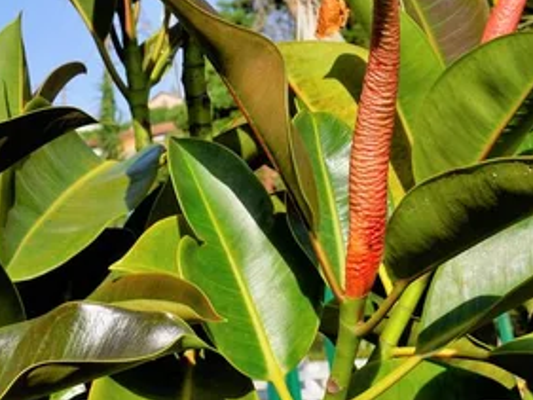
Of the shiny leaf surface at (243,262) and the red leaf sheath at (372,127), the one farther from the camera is the shiny leaf surface.
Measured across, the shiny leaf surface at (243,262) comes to six centimetres.
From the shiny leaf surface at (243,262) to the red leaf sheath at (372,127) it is twenty-one centimetres.
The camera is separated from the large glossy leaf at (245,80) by eighty-three centimetres.
